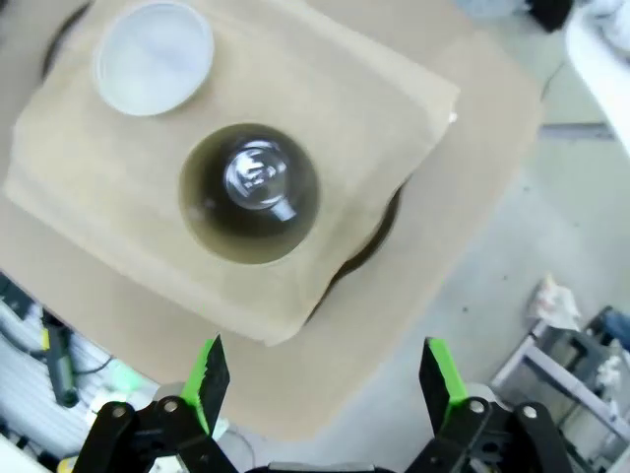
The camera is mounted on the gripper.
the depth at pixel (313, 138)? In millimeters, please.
Close to 348 mm.
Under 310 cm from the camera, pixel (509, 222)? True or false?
true
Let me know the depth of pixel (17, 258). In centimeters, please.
I'd say 34 cm.
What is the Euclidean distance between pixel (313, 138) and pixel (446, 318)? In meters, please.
My estimate is 1.38 m.
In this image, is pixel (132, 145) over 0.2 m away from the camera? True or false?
true
